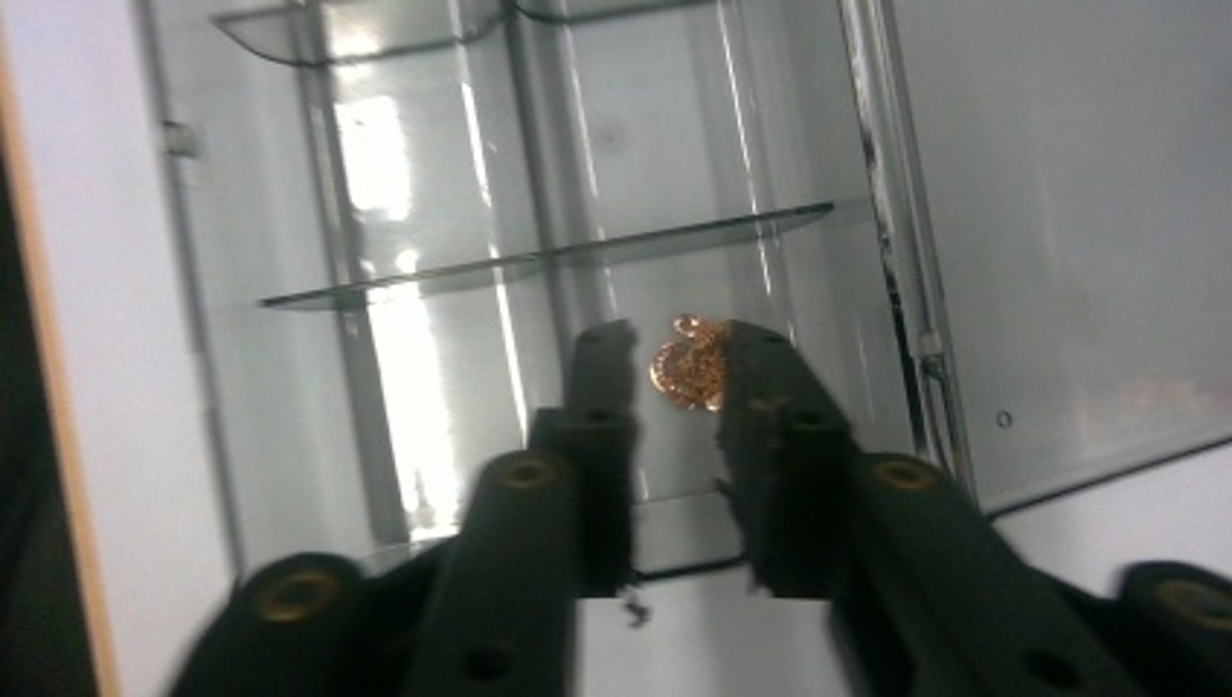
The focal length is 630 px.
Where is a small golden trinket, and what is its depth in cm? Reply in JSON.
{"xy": [690, 364], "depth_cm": 15.1}
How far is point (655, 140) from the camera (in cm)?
15.0
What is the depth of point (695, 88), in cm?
15.0
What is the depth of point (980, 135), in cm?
15.2
